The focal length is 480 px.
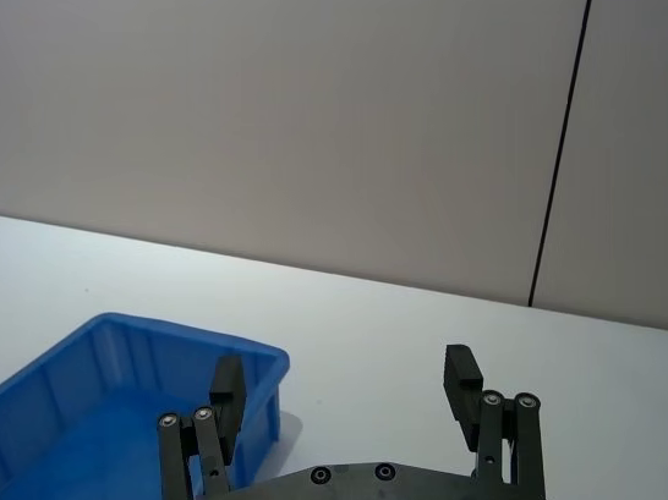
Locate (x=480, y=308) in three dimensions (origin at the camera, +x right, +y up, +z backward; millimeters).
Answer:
(170, -68, -560)

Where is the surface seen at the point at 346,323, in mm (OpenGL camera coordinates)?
(14, -80, -525)

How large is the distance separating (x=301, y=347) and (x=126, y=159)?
1.305 feet

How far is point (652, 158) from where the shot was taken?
487 mm

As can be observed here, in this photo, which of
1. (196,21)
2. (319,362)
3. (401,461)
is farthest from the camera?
(196,21)

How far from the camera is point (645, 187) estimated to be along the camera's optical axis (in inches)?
19.60

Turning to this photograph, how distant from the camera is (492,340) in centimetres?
50.4

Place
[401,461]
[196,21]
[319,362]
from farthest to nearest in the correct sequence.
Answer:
[196,21] → [319,362] → [401,461]

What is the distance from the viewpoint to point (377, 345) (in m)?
0.491

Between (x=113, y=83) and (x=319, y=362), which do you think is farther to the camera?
(x=113, y=83)

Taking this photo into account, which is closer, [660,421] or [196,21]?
[660,421]

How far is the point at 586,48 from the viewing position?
470 millimetres

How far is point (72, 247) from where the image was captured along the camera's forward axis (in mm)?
676

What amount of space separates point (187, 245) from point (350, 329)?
31.3 cm

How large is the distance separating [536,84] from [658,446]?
354 millimetres

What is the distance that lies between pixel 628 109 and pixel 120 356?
1.763 feet

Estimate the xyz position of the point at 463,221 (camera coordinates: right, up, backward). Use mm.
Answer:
(154, 34, -573)

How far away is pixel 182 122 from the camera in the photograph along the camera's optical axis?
24.78 inches

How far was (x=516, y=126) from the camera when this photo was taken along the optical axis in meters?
0.517

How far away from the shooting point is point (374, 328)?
20.36 inches

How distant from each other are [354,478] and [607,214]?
20.36 inches

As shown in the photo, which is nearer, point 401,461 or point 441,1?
point 401,461

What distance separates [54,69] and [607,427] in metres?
0.773
